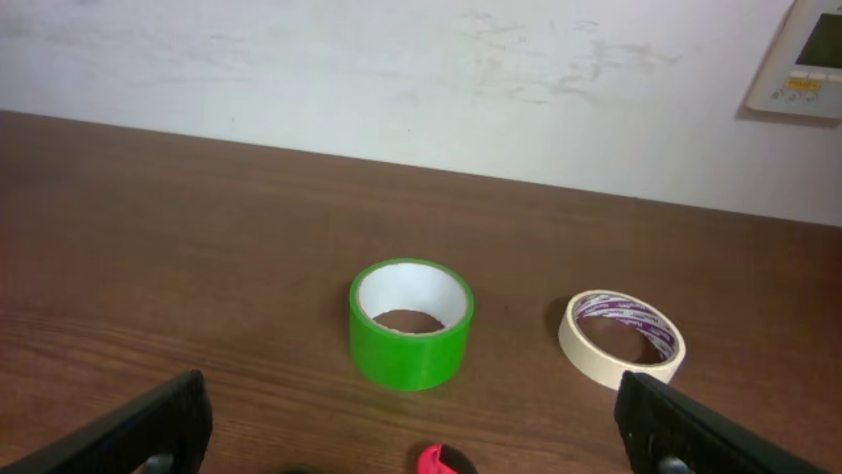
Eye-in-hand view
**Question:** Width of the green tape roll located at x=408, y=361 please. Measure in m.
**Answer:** 0.080 metres wide.

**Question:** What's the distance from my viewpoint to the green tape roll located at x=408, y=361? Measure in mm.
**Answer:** Maybe 282 millimetres.

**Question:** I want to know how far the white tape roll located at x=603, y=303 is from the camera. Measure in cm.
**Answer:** 37.4 centimetres from the camera.

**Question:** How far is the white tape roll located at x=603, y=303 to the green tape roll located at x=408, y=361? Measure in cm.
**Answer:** The distance is about 19.4 centimetres.

